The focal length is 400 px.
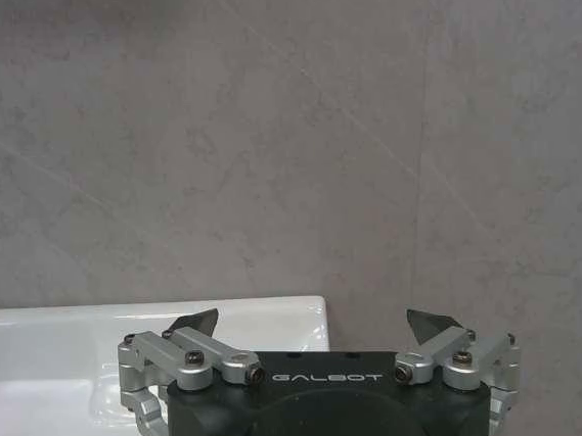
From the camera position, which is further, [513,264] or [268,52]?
[513,264]

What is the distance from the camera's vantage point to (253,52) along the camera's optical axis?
1.066 ft

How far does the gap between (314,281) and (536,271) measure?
22.1 cm

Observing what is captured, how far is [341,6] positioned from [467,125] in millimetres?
146

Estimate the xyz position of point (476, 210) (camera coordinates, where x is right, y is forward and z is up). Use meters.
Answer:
(0.173, 0.371, 0.007)

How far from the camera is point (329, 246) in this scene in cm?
38.2

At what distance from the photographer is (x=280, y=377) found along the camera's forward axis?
0.397 ft

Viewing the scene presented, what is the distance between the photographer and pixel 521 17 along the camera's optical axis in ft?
1.040

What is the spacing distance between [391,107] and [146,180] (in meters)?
0.224

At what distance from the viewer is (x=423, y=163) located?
356 mm

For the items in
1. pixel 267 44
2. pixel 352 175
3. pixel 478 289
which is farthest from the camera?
pixel 478 289

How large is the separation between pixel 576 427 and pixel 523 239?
26.8cm

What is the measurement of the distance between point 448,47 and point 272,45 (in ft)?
0.469

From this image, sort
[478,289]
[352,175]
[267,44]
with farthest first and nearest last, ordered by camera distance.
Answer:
[478,289] → [352,175] → [267,44]

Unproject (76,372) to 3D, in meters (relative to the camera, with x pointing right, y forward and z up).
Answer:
(-0.213, 0.390, -0.153)

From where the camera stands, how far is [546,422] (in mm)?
460

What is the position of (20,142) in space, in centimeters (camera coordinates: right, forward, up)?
(-23.5, 34.7, 6.6)

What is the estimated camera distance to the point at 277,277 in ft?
1.288

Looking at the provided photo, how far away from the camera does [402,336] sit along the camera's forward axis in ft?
1.377

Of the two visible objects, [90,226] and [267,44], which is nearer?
[267,44]

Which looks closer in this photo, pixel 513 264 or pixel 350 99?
pixel 350 99

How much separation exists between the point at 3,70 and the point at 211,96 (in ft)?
0.559

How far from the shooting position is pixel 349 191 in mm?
364
